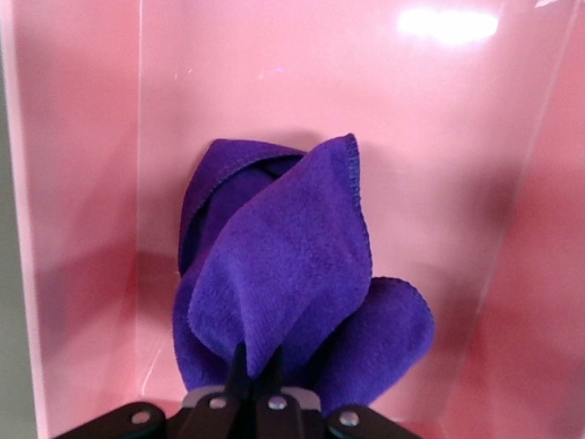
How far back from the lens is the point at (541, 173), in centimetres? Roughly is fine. 24 centimetres
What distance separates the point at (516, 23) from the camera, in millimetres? 221 millimetres
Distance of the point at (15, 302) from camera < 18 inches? Yes
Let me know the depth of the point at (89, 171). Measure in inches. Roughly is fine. 7 inches
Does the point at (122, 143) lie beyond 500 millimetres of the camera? No
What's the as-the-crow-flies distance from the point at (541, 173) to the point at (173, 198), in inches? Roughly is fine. 8 inches
